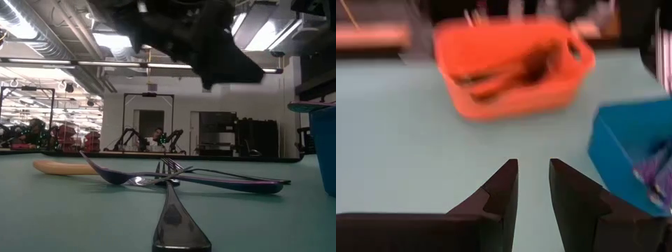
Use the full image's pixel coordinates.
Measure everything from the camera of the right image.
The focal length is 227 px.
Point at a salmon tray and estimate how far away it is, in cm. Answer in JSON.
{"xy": [460, 91], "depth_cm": 26.7}
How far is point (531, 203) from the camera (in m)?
0.246
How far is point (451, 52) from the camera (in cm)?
34.3
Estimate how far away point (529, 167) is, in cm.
27.7
